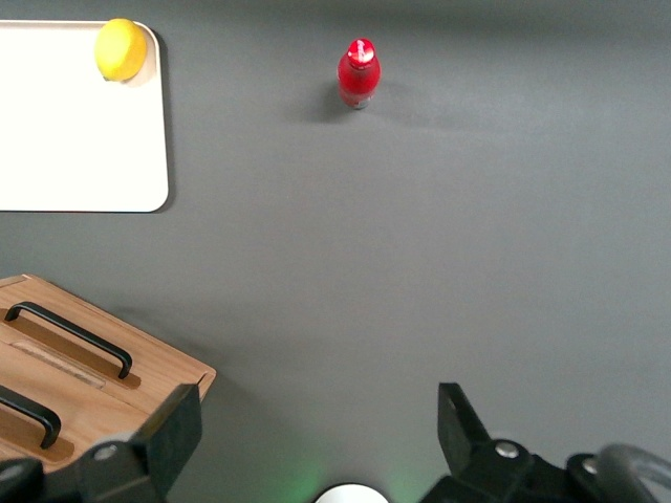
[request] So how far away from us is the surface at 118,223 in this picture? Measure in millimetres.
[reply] 612 millimetres
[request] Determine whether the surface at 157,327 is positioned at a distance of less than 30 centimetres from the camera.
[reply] nope
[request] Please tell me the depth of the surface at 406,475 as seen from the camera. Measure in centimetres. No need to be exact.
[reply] 67 centimetres
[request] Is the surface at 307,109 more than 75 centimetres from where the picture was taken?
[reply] nope
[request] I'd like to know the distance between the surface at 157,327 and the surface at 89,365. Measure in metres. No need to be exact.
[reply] 0.16 metres
